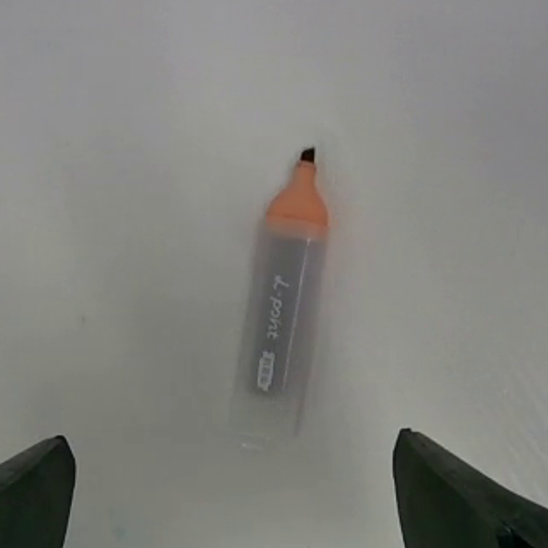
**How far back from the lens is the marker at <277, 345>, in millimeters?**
230 millimeters

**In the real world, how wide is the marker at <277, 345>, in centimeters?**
2.2 centimeters

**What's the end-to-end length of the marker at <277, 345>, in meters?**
0.100 meters

